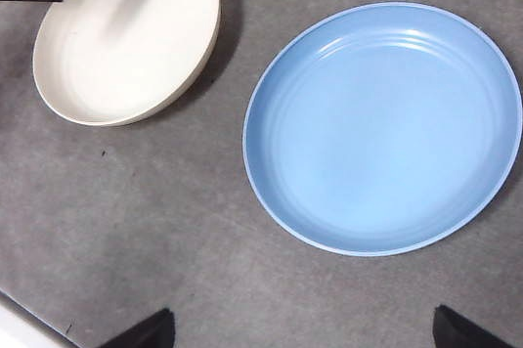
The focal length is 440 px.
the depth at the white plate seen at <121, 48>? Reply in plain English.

From the lens, the white plate seen at <121, 48> is about 422 mm away.

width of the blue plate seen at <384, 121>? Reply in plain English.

The real-world width of the blue plate seen at <384, 121> is close to 199 mm.

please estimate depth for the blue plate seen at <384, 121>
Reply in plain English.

The estimated depth of the blue plate seen at <384, 121> from the camera is 339 mm.

